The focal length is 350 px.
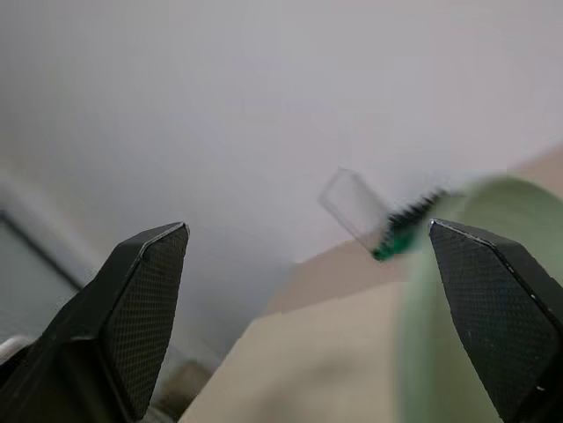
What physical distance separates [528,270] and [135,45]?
2.924 feet

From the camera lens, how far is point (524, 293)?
64 mm

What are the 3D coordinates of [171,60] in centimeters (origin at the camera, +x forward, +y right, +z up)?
(76.2, -23.2, 33.5)

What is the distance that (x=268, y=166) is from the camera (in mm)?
787

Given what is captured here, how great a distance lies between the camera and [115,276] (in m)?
0.065

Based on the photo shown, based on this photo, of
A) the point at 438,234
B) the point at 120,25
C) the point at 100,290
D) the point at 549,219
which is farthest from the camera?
the point at 120,25

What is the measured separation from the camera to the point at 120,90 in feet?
2.923

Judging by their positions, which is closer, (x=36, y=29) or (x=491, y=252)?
(x=491, y=252)

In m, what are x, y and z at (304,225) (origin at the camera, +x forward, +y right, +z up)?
(0.832, 0.066, -0.031)

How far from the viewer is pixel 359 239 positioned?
75.6 cm

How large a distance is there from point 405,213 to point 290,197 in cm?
26.7

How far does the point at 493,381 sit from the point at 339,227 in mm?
711

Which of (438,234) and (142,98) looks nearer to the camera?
(438,234)

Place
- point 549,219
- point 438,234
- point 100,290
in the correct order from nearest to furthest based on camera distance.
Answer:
point 100,290
point 438,234
point 549,219

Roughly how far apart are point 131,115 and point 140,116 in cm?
3.6

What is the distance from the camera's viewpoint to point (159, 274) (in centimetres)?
8.0

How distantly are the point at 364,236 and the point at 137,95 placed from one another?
25.57 inches

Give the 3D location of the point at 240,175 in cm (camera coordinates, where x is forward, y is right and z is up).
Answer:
(84.6, -8.9, 8.8)

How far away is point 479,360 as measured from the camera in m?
0.079

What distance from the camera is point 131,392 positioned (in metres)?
0.064

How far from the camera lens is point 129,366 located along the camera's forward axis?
0.210 feet

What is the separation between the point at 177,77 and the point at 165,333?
0.795 metres

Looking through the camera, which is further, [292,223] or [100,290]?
[292,223]
